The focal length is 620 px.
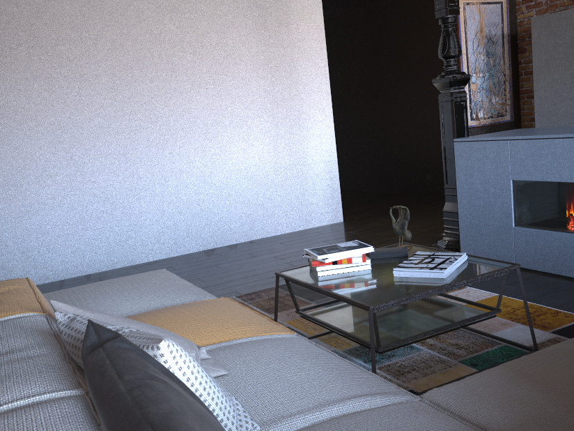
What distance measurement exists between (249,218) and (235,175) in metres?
0.44

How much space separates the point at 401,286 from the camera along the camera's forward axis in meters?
2.45

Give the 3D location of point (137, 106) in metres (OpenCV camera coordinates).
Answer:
(-1.30, -0.95, 5.38)

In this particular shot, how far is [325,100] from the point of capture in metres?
6.26

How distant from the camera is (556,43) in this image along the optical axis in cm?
613

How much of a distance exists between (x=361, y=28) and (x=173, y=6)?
339 centimetres

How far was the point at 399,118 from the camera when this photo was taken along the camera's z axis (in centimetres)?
778

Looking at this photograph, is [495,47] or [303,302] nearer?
[303,302]

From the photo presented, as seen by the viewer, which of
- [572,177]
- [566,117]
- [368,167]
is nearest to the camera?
[572,177]

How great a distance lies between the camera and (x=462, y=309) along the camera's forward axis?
2.74 metres

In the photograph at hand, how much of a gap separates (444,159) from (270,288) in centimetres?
166

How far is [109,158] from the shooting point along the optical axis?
209 inches

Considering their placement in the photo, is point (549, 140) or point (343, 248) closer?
point (343, 248)

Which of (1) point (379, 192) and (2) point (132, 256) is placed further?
(1) point (379, 192)

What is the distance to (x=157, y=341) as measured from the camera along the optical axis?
1.15m

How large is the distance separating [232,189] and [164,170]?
682 mm

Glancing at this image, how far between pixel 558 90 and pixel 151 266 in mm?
4275

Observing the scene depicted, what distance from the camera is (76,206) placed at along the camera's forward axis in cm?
521

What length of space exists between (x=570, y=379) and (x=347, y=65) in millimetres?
7448

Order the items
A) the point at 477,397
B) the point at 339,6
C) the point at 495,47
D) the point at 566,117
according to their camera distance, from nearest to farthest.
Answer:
the point at 477,397
the point at 566,117
the point at 495,47
the point at 339,6

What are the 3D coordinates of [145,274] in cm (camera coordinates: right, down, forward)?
(-77, 32, 334)

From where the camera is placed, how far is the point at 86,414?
109 cm

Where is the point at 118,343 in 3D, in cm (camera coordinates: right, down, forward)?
(-32, 24, 115)
